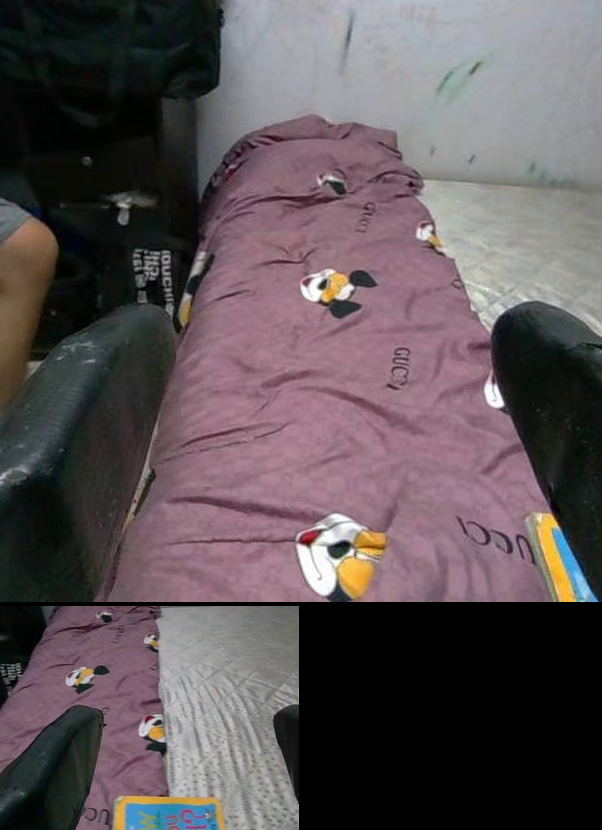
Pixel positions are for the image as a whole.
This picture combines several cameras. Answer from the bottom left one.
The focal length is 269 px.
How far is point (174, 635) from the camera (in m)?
1.095
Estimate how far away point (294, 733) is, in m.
0.089
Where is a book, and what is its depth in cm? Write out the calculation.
Pixel: (168, 828)
Opposite edges: (113, 827), (225, 827)
Size in pixels = 225 - 113 = 112 px
True size: about 18.1 cm
Distance from the camera = focal length * true size / size in pixels = 269 * 18.1 / 112 = 43.5 cm
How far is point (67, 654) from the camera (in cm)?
91.8
